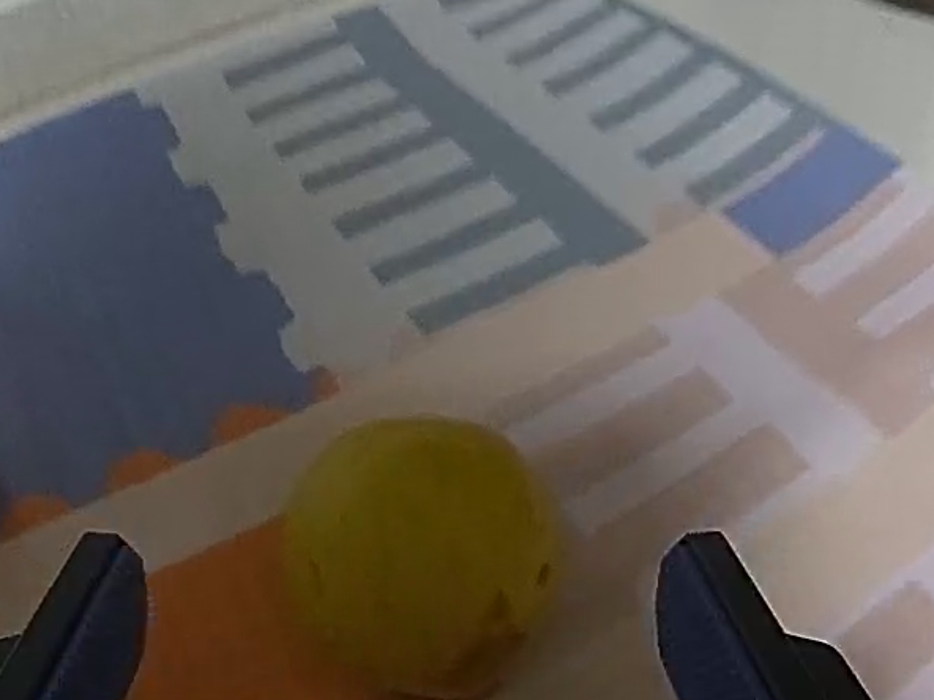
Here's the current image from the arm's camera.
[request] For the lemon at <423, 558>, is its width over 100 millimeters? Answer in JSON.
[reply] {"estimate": false}
